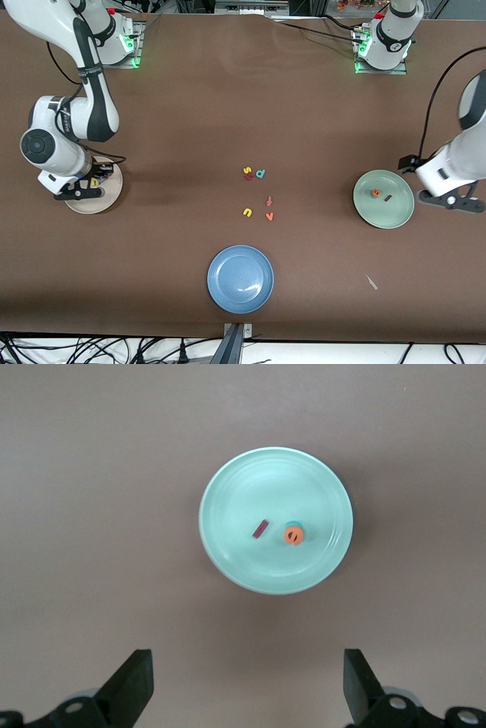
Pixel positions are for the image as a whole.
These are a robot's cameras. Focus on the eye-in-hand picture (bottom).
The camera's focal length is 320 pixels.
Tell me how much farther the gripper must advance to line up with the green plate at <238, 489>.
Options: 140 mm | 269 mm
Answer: 269 mm
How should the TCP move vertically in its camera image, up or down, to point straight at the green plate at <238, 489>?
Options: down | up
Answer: up
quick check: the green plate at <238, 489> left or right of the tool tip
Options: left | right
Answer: left
